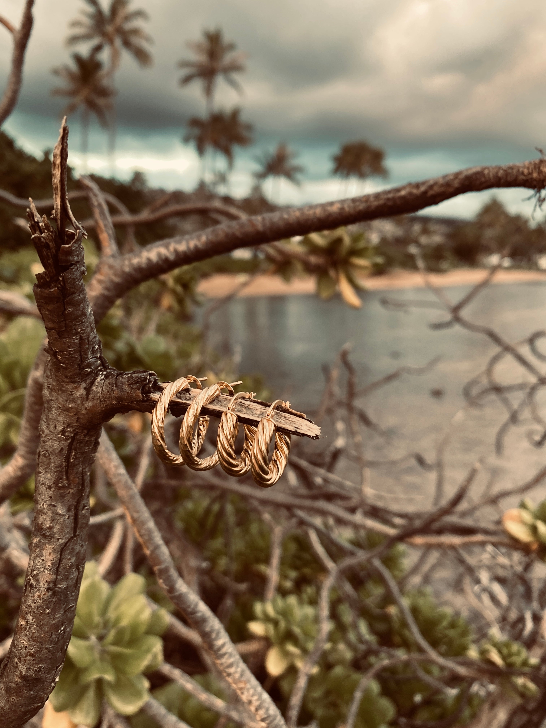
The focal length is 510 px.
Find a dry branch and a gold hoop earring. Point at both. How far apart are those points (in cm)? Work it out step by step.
Dry branch: pixel (239, 408), depth ≈ 14.6 cm
Gold hoop earring: pixel (162, 416), depth ≈ 14.4 cm
Difference in the image plane ≈ 2.1 cm
Depth difference = 14.6 - 14.4 = 0.2 cm
Straight-line distance = sqrt(difference in the image plane^2 + depth difference^2) = sqrt(2.1^2 + 0.2^2) = 2.1 cm
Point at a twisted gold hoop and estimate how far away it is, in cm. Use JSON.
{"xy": [262, 449], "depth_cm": 13.9}
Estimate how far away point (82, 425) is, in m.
0.168
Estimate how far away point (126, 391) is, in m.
0.158
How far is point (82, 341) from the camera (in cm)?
16.0
